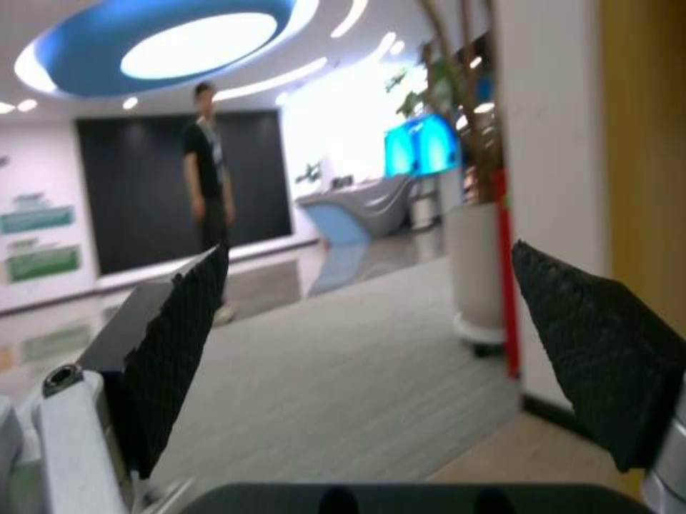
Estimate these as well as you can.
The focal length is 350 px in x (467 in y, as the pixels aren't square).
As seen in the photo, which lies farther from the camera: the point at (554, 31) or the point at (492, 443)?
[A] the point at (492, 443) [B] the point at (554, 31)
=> A
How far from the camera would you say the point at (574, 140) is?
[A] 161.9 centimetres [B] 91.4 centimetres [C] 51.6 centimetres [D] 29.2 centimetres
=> B
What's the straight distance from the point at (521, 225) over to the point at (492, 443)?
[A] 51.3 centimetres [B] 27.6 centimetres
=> A
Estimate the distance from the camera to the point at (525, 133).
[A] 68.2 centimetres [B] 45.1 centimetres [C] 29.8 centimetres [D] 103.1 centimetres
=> D
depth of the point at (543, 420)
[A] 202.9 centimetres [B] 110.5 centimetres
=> B
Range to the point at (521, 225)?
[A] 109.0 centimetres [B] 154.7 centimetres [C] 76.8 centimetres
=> A
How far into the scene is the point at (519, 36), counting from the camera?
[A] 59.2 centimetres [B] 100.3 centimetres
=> B
